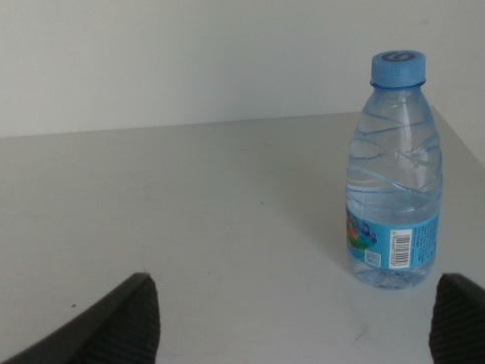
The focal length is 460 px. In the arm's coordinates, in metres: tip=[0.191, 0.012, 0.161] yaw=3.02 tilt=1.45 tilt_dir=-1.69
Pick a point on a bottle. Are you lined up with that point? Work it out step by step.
Bottle: pixel (394, 172)
Where the gripper would land if it went straight down: below the picture
Error right in the picture ≈ 0.069 m
Error up in the picture ≈ 0.176 m
Picture right, in the arm's axes = (cos(yaw), sin(yaw)) = (cos(3.02), sin(3.02)) = (-0.993, 0.121)
Picture up, in the arm's axes = (-sin(yaw), cos(yaw)) = (-0.121, -0.993)
Move = error right · picture right + error up · picture up = 0.069 · (-0.993, 0.121) + 0.176 · (-0.121, -0.993) = (-0.090, -0.166) m
Target = tip + move = (0.191, 0.012) + (-0.090, -0.166) = (0.101, -0.154) m
Distance to move = √((-0.090)² + (-0.166)²) = 0.189 m
Lined up (within 0.02 m)? 0.189 ≥ 0.02, so no
